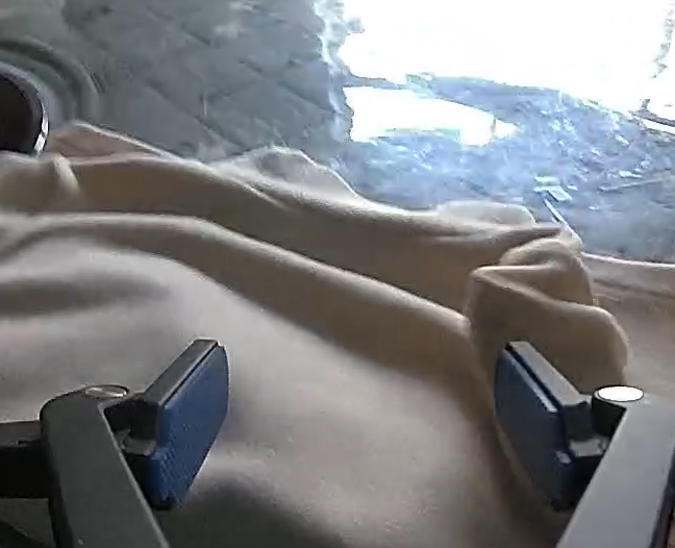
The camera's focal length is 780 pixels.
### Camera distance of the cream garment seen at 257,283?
20.6cm

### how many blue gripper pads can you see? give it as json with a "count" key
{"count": 2}

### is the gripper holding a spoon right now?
no, there's no spoon in the gripper.

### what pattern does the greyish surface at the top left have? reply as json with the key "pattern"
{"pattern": "crisscrossing lines, like diamond-shaped tiles"}

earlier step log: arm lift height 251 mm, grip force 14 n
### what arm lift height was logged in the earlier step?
251 mm

